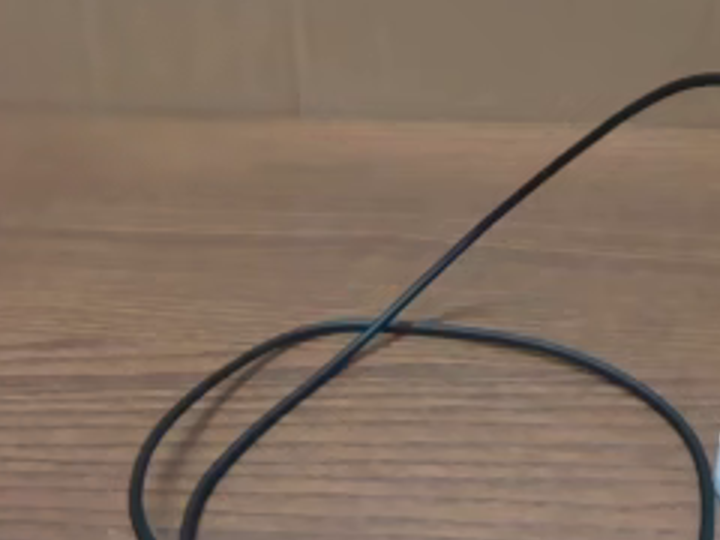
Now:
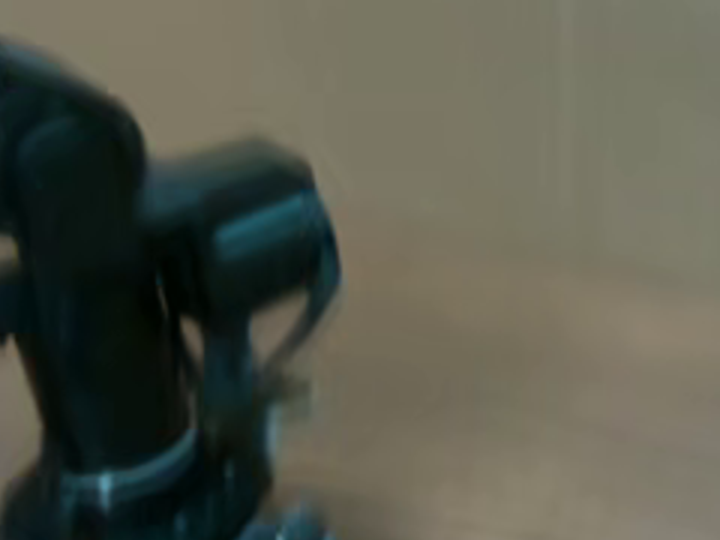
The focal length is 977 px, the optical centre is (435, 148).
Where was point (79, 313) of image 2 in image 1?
moved
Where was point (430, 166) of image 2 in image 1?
out of view
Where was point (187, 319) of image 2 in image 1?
moved
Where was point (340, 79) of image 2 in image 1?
out of view
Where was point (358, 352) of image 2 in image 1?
out of view
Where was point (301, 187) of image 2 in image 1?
moved
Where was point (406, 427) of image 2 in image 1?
out of view
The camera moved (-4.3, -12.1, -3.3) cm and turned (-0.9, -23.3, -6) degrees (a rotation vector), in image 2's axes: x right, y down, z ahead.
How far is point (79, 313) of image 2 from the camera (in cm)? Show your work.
In image 1: it moved, so can't triangulate
Estimated depth ≈ 33.9 cm
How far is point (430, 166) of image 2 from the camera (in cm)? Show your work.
In image 1: out of view, so can't triangulate
Estimated depth ≈ 78.9 cm
